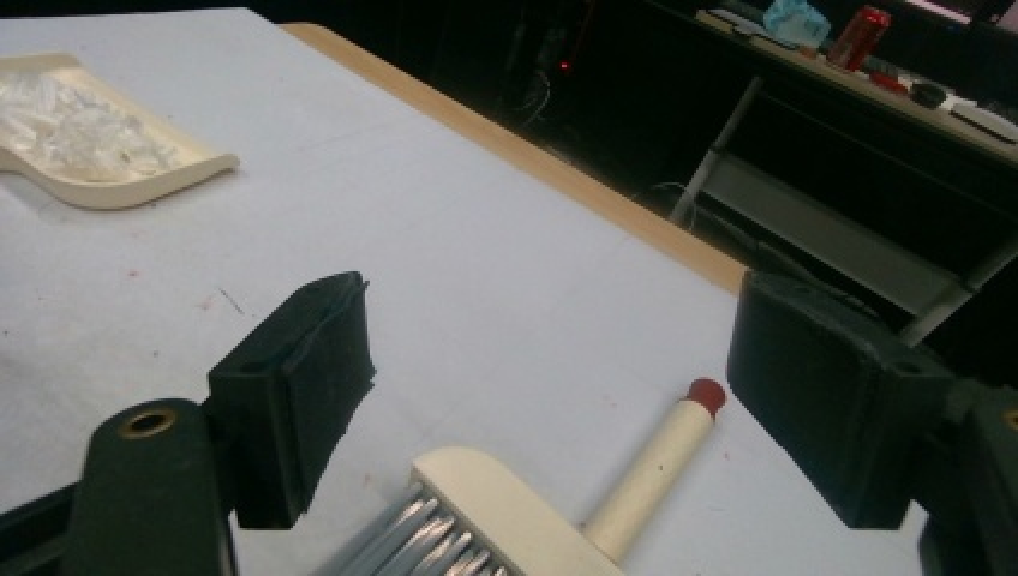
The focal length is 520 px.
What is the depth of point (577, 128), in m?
2.04
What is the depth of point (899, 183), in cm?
135.3
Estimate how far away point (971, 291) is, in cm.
131.1
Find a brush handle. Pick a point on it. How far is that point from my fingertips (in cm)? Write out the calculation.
Where the fingertips would meet: pixel (549, 318), depth ≈ 11.2 cm
Brush handle: pixel (623, 514), depth ≈ 23.3 cm
Ahead = object depth - fingertip depth = 23.3 - 11.2 = 12.1 cm
Right of the fingertips ≈ 4.3 cm
Down from the fingertips ≈ 9.5 cm
Distance = √(ahead² + right² + down²) = √(12.1² + 4.3² + 9.5²) = 16.0 cm
